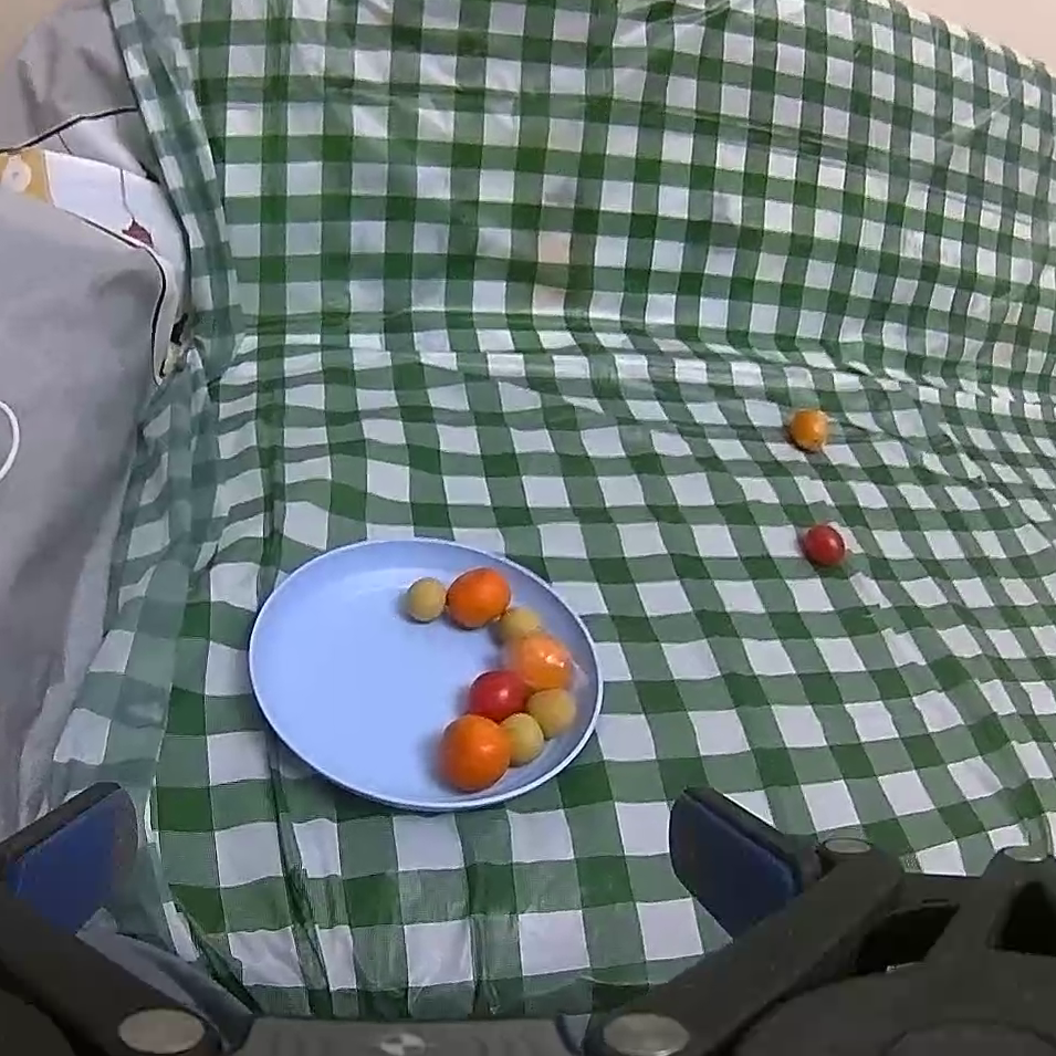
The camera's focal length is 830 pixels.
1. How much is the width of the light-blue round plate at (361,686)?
Roughly 19.9 centimetres
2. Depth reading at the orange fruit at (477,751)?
Roughly 40.8 centimetres
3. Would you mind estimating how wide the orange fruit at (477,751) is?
Roughly 3.6 centimetres
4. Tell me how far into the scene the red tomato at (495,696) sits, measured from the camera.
Roughly 44.2 centimetres
